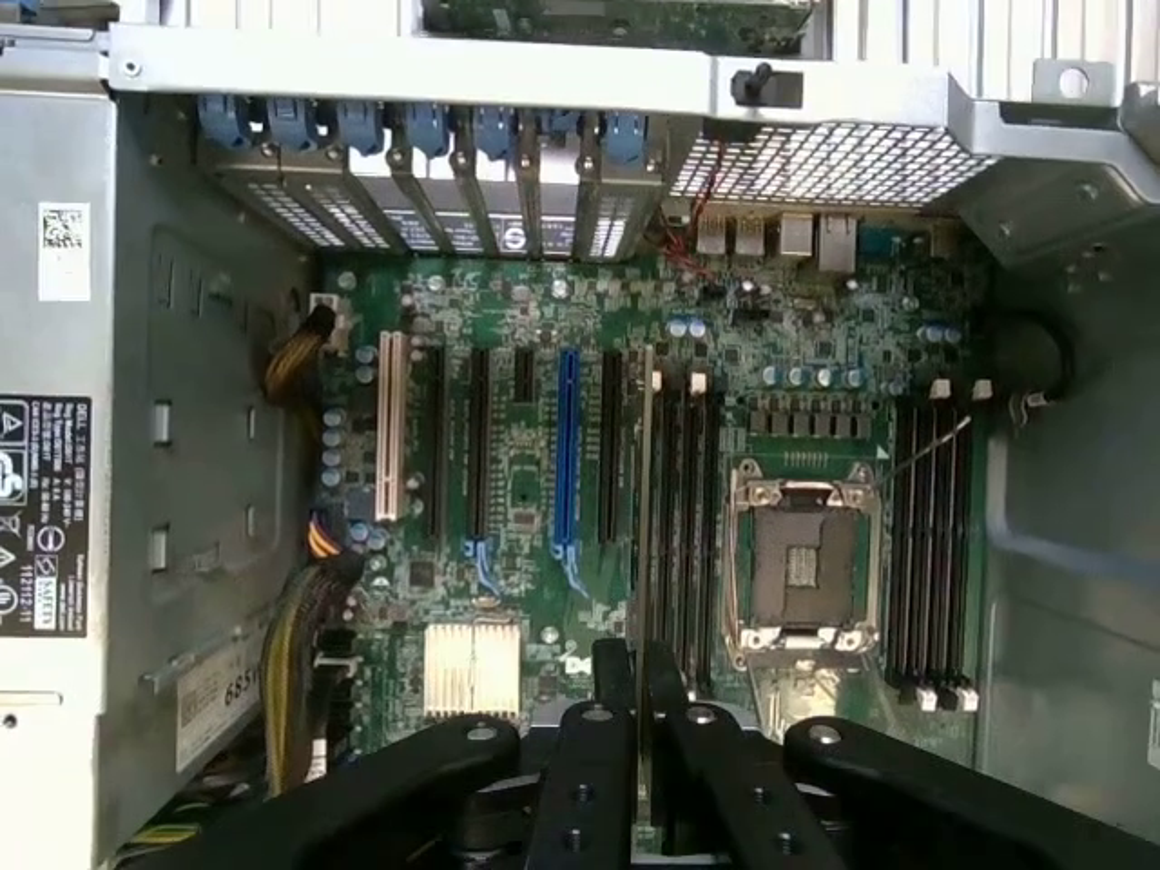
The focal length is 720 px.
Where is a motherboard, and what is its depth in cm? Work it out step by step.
Location: (570, 484)
Opposite edges: (318, 481), (982, 491)
Size in pixels = √((982 - 318)² + (491 - 481)²) = 664 px
Real size ≈ 31.9 cm
Distance from the camera = focal length × real size / size in pixels = 720 × 31.9 / 664 = 34.6 cm
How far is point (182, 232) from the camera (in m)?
0.221
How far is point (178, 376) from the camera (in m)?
0.223
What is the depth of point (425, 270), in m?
0.337
